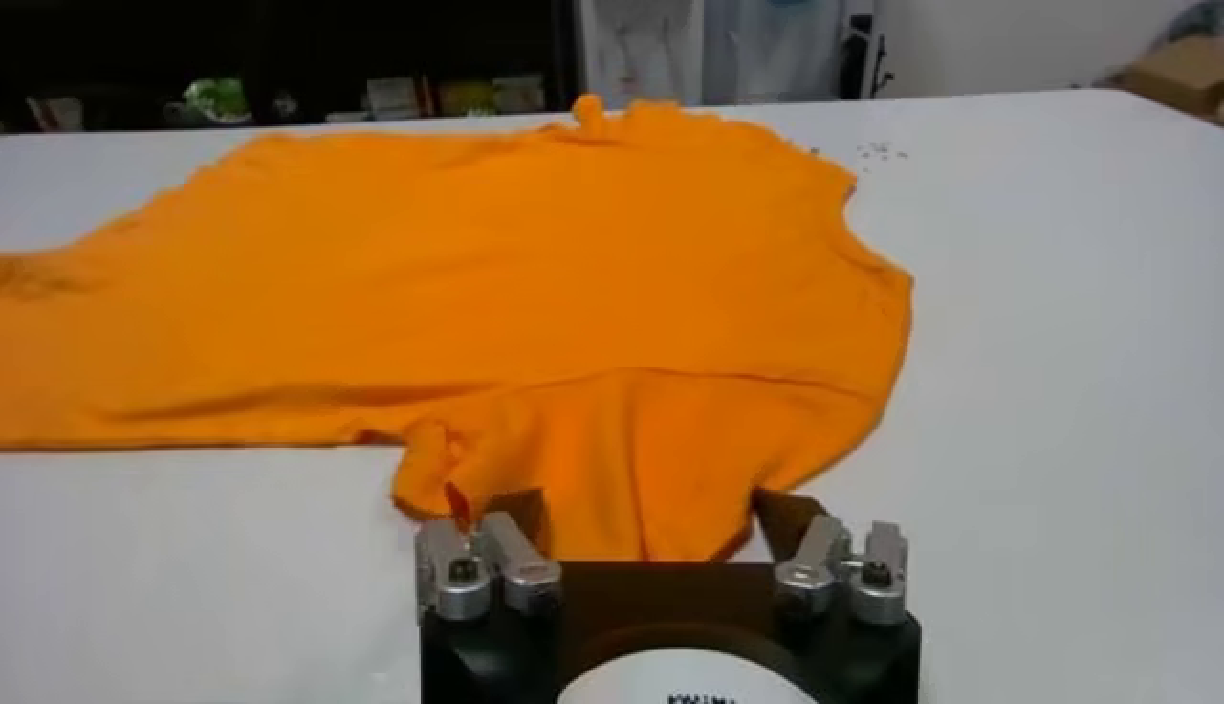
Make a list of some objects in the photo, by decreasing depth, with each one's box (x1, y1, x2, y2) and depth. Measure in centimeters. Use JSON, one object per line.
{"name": "cardboard box", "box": [1121, 36, 1224, 122], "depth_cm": 167.3}
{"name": "orange shirt", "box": [0, 98, 910, 559], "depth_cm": 33.0}

